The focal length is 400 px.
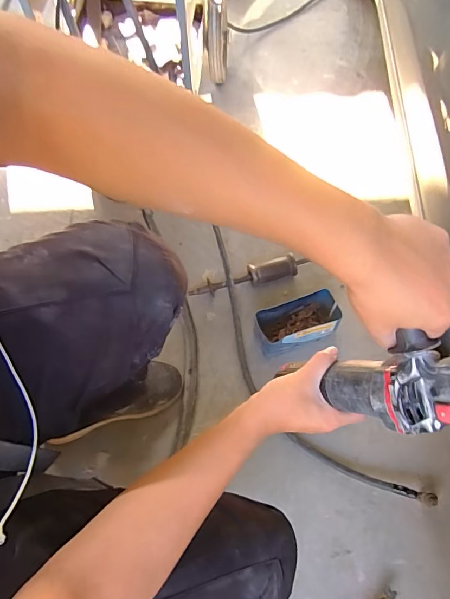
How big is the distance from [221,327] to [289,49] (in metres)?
0.949

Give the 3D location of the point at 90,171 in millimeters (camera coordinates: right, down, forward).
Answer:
(-79, -75, 260)

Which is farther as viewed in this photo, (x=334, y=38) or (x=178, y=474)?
(x=334, y=38)

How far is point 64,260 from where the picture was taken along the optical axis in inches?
14.87

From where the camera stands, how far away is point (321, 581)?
2.056ft

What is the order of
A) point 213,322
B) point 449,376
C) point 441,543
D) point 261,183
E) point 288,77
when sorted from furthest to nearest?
point 288,77 > point 213,322 > point 441,543 > point 449,376 > point 261,183

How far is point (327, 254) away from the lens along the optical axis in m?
0.274

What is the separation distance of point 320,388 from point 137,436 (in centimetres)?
45.8

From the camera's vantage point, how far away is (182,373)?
0.797 meters

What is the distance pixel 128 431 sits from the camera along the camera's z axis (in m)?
0.767

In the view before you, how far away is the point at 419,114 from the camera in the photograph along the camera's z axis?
1.195m

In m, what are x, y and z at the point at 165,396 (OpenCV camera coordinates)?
(-0.110, 0.188, 0.766)

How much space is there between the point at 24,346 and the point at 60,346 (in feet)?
0.097

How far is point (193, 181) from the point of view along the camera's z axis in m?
0.268

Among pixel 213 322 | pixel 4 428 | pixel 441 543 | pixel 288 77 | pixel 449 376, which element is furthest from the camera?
pixel 288 77

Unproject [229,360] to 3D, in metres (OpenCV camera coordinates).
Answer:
(0.011, 0.128, 0.823)

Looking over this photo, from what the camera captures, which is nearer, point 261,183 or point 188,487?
point 261,183

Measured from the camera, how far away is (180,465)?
396mm

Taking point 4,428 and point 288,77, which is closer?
point 4,428

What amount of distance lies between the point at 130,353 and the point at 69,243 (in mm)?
119

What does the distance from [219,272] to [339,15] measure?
3.313ft

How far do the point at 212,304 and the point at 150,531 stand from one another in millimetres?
566

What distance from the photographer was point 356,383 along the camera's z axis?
387 mm
